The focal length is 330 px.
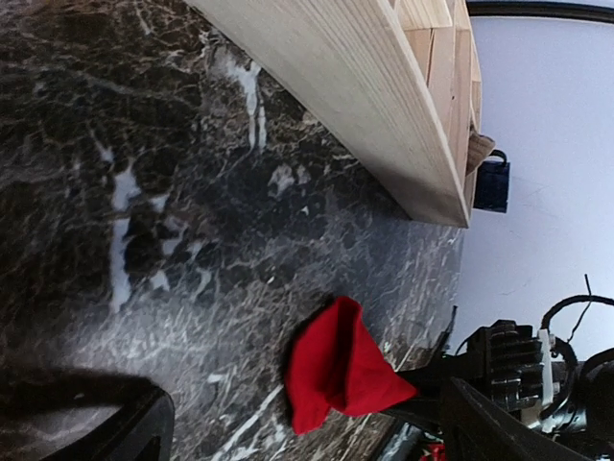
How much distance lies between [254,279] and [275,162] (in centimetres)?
4.7

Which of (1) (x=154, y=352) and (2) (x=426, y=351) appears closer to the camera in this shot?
(1) (x=154, y=352)

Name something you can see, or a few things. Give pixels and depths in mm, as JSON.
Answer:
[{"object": "pale wooden compartment tray", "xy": [355, 86], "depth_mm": 111}]

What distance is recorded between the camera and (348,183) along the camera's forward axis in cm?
18.0

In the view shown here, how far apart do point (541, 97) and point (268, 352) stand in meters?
0.770

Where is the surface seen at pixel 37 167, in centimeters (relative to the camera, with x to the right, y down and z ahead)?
(-6.1, -1.5, 5.9)

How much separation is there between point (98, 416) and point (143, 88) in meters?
0.096

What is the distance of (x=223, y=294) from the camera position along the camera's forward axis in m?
0.115

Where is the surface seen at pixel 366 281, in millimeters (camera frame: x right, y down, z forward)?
(46, 34, 219)

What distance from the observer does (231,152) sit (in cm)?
10.9

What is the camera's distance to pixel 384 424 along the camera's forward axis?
35.6 centimetres

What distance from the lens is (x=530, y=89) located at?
22.11 inches

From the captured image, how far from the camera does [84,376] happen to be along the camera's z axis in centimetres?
7.3

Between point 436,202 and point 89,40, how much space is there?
21.5 centimetres

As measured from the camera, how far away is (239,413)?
130mm

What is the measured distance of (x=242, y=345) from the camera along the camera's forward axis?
0.415ft

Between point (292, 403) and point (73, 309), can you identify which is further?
point (292, 403)

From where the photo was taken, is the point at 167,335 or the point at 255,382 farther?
the point at 255,382
